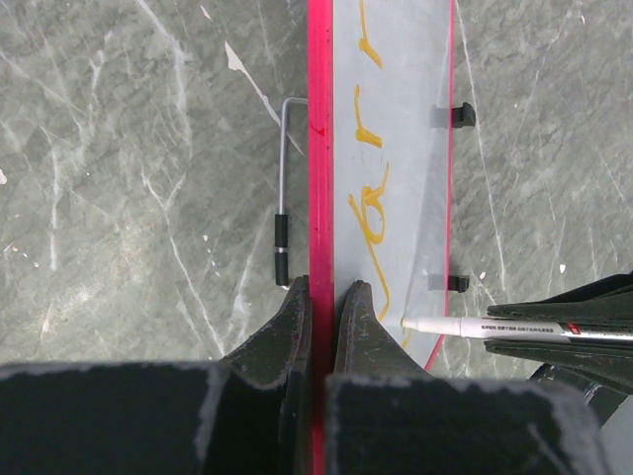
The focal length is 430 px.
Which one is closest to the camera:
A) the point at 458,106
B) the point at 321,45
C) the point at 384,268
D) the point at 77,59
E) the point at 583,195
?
the point at 321,45

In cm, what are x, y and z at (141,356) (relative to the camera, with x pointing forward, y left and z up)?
(33.0, 13.0, -8.9)

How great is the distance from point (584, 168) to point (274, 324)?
1.520ft

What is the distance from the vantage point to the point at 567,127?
16.91 inches

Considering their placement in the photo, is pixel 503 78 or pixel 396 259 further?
pixel 503 78

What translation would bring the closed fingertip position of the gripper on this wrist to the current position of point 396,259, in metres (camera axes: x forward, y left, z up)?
(0.040, -0.029, 0.008)

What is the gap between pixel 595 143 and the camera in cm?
44.3

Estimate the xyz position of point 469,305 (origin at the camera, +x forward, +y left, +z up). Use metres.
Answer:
(0.410, -0.151, -0.067)

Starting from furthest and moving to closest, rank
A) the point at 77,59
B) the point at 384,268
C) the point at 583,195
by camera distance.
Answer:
the point at 583,195 > the point at 77,59 > the point at 384,268

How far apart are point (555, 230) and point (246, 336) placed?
33.5cm

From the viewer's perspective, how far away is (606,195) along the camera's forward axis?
17.85 inches

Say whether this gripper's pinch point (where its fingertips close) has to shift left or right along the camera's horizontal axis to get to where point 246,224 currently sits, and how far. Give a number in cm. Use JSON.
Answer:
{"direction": "left", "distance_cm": 6.1}

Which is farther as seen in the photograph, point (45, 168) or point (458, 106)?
point (458, 106)

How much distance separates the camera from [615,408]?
47.9 centimetres

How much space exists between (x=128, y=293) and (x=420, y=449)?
32.7cm

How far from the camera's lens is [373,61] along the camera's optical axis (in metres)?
0.156

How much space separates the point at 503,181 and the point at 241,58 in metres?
0.268

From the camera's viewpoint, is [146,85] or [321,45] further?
[146,85]

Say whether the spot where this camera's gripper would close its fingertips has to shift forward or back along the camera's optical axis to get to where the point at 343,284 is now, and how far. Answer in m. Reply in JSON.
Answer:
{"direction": "back", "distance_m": 0.021}

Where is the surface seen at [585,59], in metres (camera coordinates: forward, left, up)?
(0.430, -0.286, 0.190)

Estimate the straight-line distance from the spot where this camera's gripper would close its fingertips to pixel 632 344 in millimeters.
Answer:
124

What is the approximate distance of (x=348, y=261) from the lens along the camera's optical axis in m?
0.134

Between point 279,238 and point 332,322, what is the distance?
9.67 inches

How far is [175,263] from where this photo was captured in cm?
33.1

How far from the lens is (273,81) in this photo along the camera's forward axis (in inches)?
13.41

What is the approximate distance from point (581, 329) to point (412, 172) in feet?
0.351

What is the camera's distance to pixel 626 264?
47.1cm
